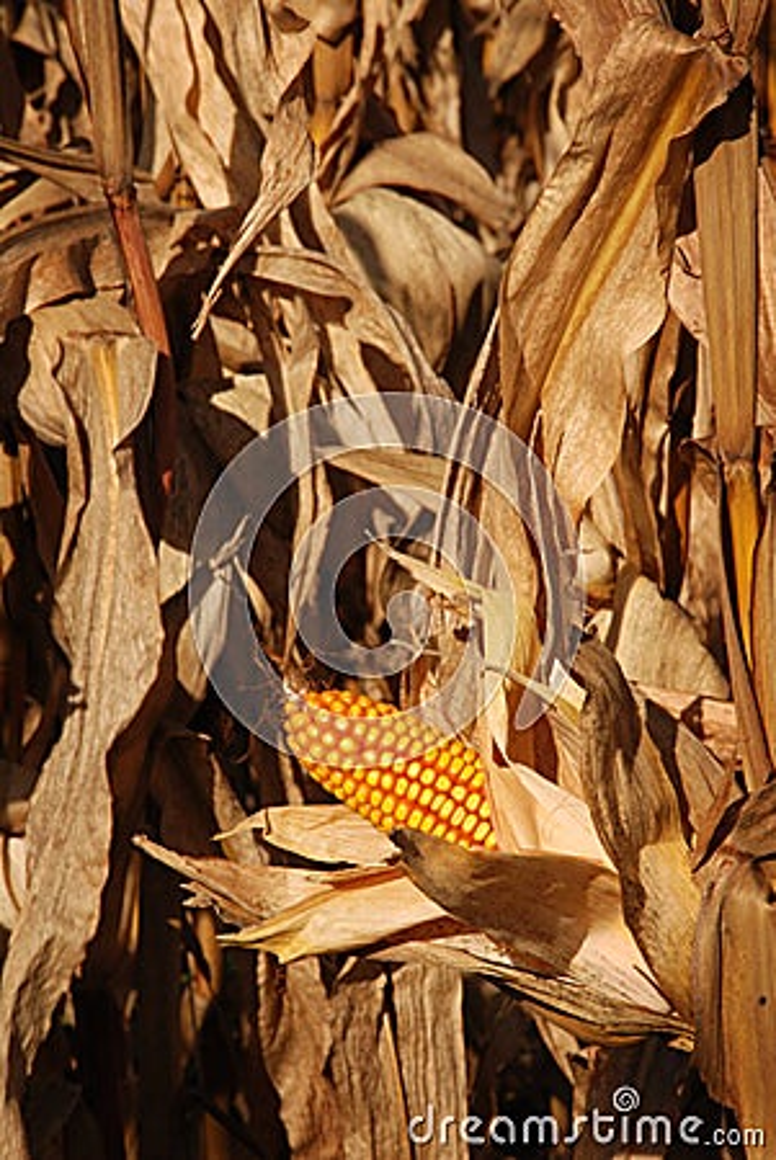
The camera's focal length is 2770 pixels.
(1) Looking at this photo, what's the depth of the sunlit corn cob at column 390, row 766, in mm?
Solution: ~1281 mm
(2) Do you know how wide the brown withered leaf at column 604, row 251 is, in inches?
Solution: ~2.6 in
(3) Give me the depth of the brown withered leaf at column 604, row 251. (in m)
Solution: ~1.298 m
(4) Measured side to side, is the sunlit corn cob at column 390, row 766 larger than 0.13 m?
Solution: no
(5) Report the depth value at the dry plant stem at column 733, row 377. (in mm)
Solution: ~1230 mm
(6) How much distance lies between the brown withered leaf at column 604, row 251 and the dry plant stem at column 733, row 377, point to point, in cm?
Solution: ~10.7 cm
